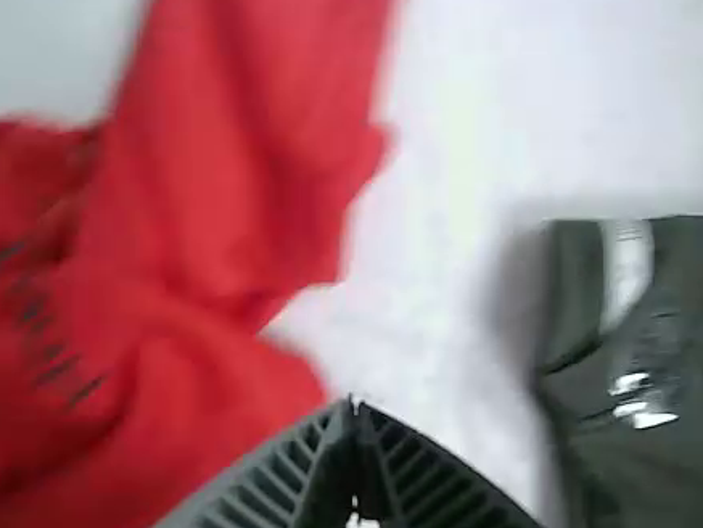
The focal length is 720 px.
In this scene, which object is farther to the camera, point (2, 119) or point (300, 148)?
point (2, 119)

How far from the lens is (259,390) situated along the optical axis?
23.1 cm

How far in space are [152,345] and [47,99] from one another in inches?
3.88

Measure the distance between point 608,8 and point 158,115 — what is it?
0.473 feet

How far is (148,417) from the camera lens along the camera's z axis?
22.7 cm

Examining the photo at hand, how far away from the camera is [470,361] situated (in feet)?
0.805

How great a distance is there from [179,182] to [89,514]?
10.7 cm

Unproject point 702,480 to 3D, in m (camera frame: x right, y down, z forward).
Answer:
(0.118, 0.073, 0.236)

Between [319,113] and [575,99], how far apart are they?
82 mm

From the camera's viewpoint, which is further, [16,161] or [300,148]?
[16,161]

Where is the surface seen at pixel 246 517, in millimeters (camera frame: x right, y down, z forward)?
(-14, 33, 96)

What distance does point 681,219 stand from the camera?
229 mm

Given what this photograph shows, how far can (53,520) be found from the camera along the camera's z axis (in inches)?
9.16

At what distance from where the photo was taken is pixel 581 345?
23.4 cm

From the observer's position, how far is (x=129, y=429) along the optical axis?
0.226 meters

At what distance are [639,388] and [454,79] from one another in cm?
11.9

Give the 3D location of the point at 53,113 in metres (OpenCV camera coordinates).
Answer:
(-0.102, -0.051, 0.259)

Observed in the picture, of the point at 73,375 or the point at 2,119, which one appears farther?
the point at 2,119

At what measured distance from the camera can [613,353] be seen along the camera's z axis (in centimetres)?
23.5

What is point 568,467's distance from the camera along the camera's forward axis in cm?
24.3

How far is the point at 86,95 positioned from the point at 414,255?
12.4cm
